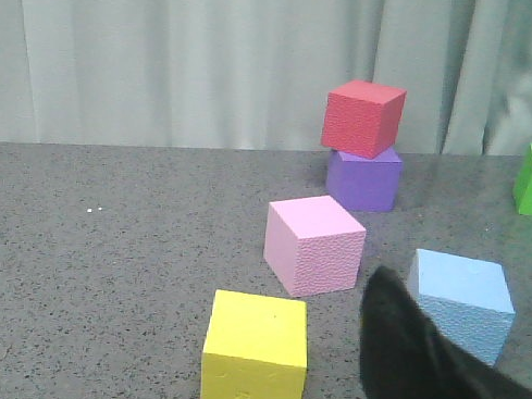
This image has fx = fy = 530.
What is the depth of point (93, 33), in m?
0.667
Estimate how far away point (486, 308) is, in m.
0.354
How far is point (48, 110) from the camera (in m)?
0.717
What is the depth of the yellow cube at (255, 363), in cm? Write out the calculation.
Actual size ~ 5.8 cm
Edge pixels: (203, 356), (304, 371)
Apparent size = sqrt((304 - 203)**2 + (371 - 356)**2) = 102 px
Distance from the camera = focal length * actual size / apparent size = 530 * 5.8 / 102 = 30.1 cm
